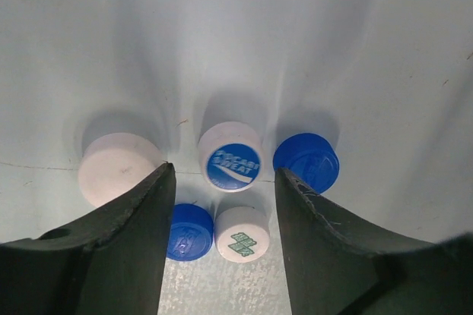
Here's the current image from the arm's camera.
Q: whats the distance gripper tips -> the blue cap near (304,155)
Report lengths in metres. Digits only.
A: 0.039
